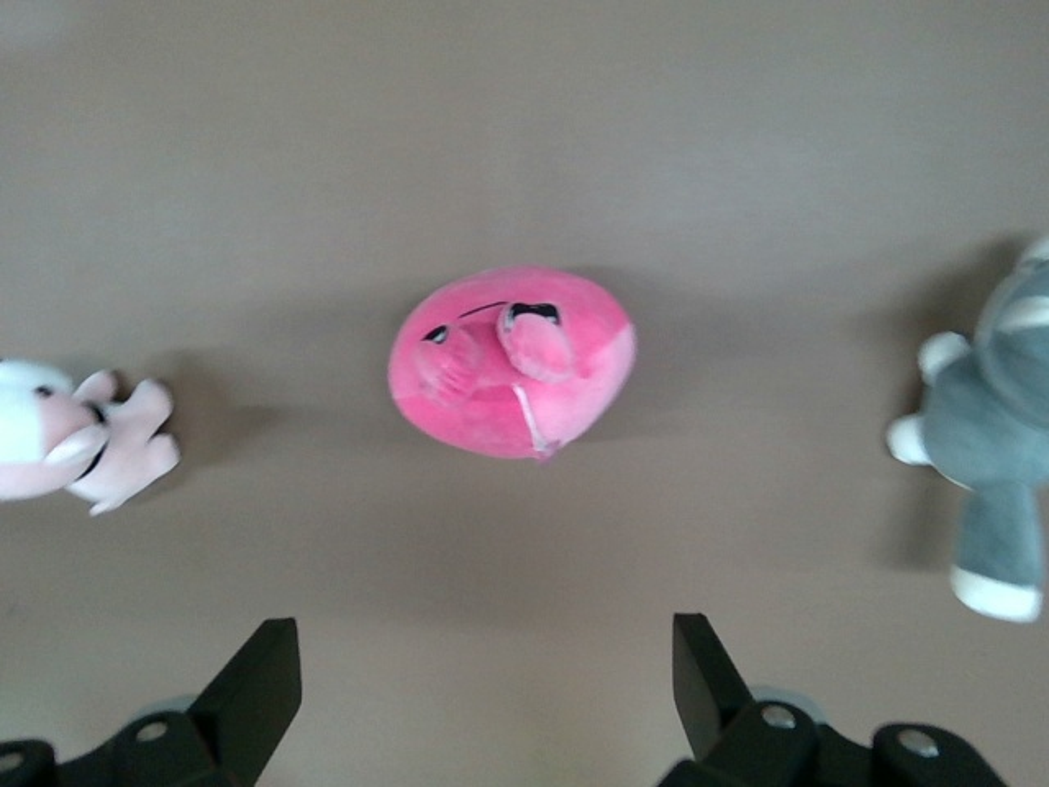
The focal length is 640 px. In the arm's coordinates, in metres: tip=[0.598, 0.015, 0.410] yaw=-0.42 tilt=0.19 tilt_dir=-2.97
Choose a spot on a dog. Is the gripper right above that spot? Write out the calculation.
Dog: at (990, 451)
Spot straight below the gripper: (571, 395)
Gap right in the image ≈ 0.299 m
Gap up in the image ≈ -0.046 m
Image right, in the arm's axes = (cos(yaw), sin(yaw)) = (cos(-0.42), sin(-0.42)) = (0.913, -0.408)
Image up, in the arm's axes = (-sin(yaw), cos(yaw)) = (0.408, 0.913)
Move = gap right × image right + gap up × image up = 0.299 × (0.913, -0.408) + (-0.046) × (0.408, 0.913) = (0.254, -0.164) m
New position = tip + move = (0.598, 0.015) + (0.254, -0.164) = (0.852, -0.149) m
Length of the move = √(0.254² + (-0.164)²) = 0.302 m
Lined up (within 0.02 m)? 0.302 ≥ 0.02, so no
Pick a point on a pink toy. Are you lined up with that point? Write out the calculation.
Pink toy: at (512, 363)
Spot straight below the gripper: (571, 395)
Gap right in the image ≈ -0.034 m
Gap up in the image ≈ 0.027 m
Image right, in the arm's axes = (cos(yaw), sin(yaw)) = (cos(-0.42), sin(-0.42)) = (0.913, -0.408)
Image up, in the arm's axes = (-sin(yaw), cos(yaw)) = (0.408, 0.913)
Move = gap right × image right + gap up × image up = -0.034 × (0.913, -0.408) + 0.027 × (0.408, 0.913) = (-0.020, 0.039) m
New position = tip + move = (0.598, 0.015) + (-0.020, 0.039) = (0.578, 0.054) m
Length of the move = √((-0.020)² + 0.039²) = 0.044 m
Lined up (within 0.02 m)? 0.044 ≥ 0.02, so no
